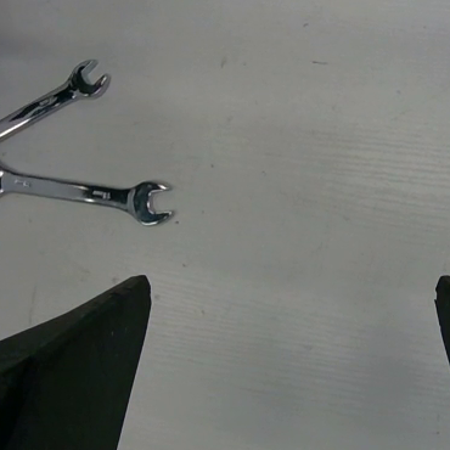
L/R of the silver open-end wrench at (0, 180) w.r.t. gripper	Left.
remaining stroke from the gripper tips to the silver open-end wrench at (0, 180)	16 centimeters.
